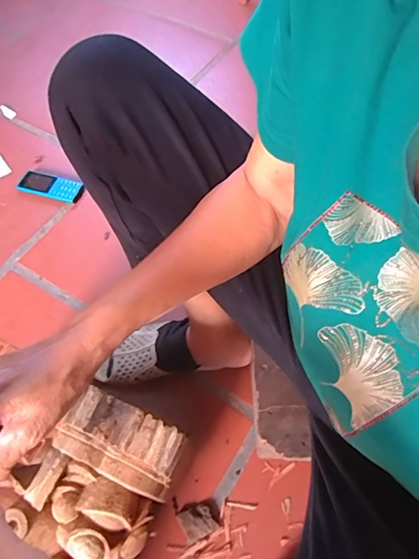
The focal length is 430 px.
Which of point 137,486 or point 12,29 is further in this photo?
point 12,29

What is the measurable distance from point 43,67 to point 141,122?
898 millimetres

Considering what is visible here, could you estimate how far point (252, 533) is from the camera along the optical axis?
544 mm

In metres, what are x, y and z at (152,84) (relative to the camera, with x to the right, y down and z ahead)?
(-0.050, -0.170, 0.374)

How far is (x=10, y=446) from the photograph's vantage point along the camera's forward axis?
298 mm

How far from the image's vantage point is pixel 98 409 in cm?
41.9

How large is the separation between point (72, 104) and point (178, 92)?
0.095 m

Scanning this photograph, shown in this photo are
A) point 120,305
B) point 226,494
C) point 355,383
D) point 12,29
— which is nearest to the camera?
point 355,383

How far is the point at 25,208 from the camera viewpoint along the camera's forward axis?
83.1 cm

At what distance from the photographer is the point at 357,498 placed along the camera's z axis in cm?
33.0

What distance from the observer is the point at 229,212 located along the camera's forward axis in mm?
373

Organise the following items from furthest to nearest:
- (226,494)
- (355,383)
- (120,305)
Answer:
(226,494)
(120,305)
(355,383)

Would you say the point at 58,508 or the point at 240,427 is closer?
the point at 58,508

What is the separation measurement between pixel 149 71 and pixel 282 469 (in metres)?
0.507

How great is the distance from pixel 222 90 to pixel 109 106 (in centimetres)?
74.1

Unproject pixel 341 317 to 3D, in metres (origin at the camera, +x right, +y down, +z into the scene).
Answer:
(0.092, 0.026, 0.300)

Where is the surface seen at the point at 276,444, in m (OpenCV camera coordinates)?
(0.081, 0.200, 0.522)

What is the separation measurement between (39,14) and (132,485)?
1.339 metres

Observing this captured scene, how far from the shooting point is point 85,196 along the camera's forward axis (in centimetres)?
83.9

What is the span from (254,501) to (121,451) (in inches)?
9.79

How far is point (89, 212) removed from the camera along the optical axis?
0.822m

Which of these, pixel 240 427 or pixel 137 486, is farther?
pixel 240 427

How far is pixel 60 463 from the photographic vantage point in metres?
0.400
